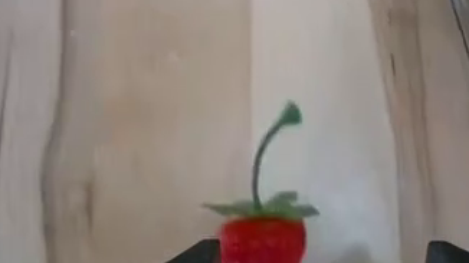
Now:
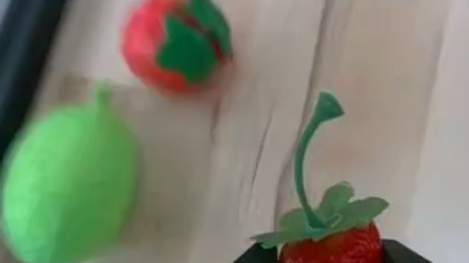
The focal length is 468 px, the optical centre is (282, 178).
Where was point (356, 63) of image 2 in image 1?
out of view
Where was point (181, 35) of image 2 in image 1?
out of view
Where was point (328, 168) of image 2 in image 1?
[115, 138]
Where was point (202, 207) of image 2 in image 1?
out of view
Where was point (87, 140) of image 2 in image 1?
out of view
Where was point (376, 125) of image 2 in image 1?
[174, 63]
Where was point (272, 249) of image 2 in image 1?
on the gripper
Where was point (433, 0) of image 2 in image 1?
out of view
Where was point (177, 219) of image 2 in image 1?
out of view
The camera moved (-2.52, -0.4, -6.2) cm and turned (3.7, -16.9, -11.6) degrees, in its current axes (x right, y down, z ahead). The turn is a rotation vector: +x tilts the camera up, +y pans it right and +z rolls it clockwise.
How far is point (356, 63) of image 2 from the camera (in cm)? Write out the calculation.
Same point in image 1: out of view, so can't triangulate
Depth ≈ 21.4 cm
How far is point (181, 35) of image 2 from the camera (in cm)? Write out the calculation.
Same point in image 1: out of view, so can't triangulate
Depth ≈ 18.5 cm
